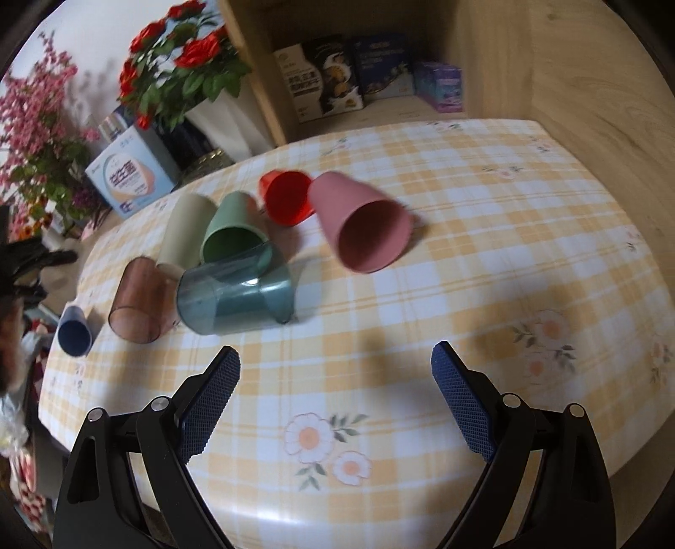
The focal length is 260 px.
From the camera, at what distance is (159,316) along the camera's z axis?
25.1 cm

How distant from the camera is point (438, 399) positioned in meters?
0.160

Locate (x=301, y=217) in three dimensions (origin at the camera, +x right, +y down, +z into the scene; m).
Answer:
(-0.038, -0.076, 0.307)

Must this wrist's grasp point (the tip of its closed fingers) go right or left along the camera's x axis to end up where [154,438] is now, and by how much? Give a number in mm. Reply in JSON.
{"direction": "left", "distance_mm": 52}

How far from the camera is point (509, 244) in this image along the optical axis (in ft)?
0.709

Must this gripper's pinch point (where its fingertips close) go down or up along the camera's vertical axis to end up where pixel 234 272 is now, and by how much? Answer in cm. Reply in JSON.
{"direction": "up", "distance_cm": 4.3}

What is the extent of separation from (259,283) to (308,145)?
355 mm

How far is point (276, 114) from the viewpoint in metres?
0.413

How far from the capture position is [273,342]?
0.726ft

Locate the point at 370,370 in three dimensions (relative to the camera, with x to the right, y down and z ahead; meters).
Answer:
(0.028, 0.067, 0.187)

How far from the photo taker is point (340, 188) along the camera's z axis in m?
0.220

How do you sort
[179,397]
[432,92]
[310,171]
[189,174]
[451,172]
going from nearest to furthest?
[179,397] < [451,172] < [310,171] < [432,92] < [189,174]

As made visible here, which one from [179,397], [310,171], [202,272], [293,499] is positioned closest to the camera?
[179,397]

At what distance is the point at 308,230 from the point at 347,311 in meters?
0.118

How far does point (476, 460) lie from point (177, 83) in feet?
1.995

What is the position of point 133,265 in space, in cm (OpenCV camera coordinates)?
(-25.2, -1.9, 25.9)

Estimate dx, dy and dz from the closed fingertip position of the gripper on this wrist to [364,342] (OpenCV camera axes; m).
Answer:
(0.024, 0.012, 0.072)

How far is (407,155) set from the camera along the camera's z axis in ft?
1.134

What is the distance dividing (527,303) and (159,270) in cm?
39.9

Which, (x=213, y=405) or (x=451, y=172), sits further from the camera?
(x=451, y=172)

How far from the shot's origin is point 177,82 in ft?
0.936

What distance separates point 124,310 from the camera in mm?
214

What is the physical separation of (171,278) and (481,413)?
1.132 ft

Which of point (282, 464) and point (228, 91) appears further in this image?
point (228, 91)

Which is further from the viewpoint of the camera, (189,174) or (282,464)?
(189,174)

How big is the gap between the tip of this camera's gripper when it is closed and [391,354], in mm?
77

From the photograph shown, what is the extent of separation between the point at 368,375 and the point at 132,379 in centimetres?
28.3
